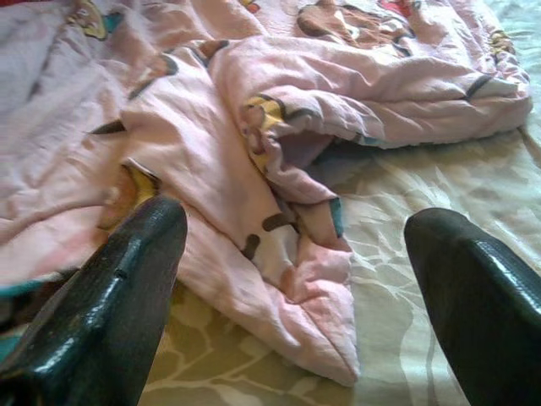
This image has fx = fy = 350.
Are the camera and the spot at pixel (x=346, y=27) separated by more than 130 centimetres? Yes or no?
No.
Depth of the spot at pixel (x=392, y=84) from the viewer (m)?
About 0.339 metres.
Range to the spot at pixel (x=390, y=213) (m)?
That's 0.315 metres.
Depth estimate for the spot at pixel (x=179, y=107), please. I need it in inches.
About 10.6 inches.
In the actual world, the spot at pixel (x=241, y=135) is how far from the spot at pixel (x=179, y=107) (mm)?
Somewhere around 54 millimetres.
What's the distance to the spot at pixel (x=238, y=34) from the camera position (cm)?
The spot at pixel (x=238, y=34) sits about 48.0 centimetres away.
